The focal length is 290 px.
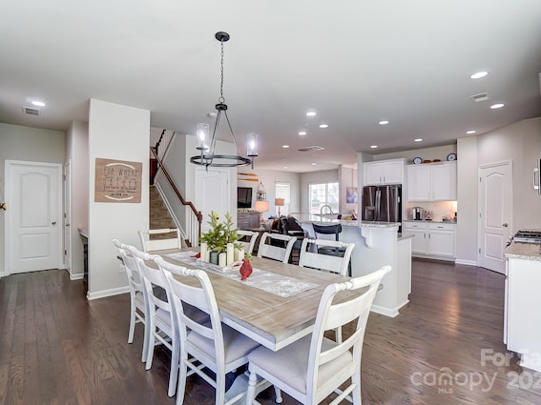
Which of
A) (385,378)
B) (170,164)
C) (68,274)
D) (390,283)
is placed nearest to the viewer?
(385,378)

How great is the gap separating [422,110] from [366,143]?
7.73 feet

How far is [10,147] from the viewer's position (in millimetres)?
5266

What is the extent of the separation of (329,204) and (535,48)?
9.68 meters

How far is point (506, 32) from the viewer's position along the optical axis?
2376 millimetres

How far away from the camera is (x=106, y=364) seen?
93.7 inches

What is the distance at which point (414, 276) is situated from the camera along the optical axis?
17.0ft

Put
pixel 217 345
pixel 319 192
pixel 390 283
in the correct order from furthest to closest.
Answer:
1. pixel 319 192
2. pixel 390 283
3. pixel 217 345

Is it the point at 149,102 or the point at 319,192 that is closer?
the point at 149,102

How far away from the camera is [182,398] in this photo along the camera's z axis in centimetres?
185

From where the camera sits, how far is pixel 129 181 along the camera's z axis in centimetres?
427

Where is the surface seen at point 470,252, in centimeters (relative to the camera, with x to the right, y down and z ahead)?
(423, 105, 617)

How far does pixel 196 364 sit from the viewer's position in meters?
2.37

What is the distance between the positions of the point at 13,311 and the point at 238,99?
3.76m

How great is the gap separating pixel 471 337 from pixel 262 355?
7.85 ft

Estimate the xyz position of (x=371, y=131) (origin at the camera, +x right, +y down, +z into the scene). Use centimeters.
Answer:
(194, -135, 563)

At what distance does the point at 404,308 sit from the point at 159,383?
283 cm

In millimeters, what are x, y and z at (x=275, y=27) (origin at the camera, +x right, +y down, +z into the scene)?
(39, -1380, 2316)

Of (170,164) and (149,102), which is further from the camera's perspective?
(170,164)

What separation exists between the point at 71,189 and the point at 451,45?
5678 millimetres

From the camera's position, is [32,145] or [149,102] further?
[32,145]

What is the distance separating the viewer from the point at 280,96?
380 centimetres

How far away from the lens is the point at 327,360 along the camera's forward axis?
4.48ft
